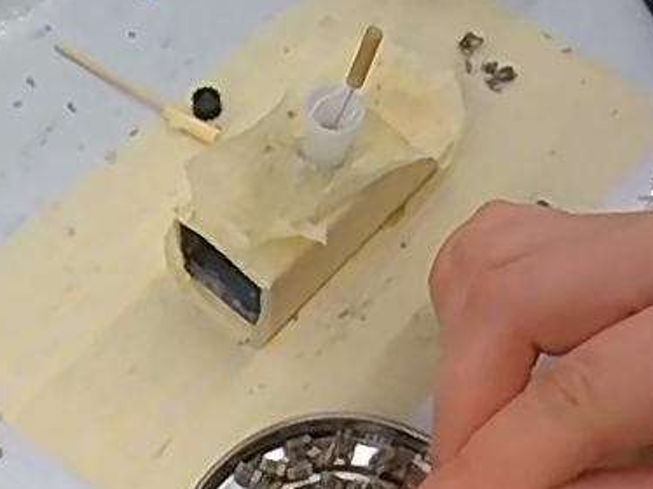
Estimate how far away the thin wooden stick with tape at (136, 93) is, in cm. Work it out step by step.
Endpoints: (55, 49), (218, 138)
Real span ~ 5.4 cm
Span in pixels = sqrt((218 - 55)**2 + (138 - 49)**2) = 186 px
Focal length ~ 990 px
Distance from the camera = focal length * real span / span in pixels = 990 * 5.4 / 186 = 28.7 cm
